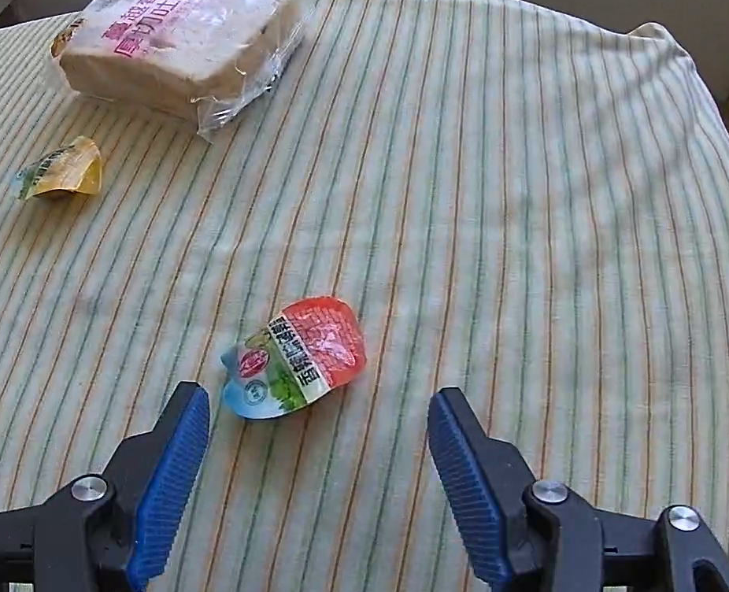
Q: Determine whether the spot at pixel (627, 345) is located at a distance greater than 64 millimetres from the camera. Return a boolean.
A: true
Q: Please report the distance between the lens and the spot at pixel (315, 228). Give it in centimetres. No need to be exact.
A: 17 centimetres
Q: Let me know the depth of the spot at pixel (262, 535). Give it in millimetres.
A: 123 millimetres
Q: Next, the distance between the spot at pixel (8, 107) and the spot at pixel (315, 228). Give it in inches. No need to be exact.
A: 8 inches
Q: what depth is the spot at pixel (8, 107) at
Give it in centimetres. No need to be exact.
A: 21 centimetres
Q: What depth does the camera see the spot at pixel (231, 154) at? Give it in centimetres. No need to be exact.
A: 19 centimetres
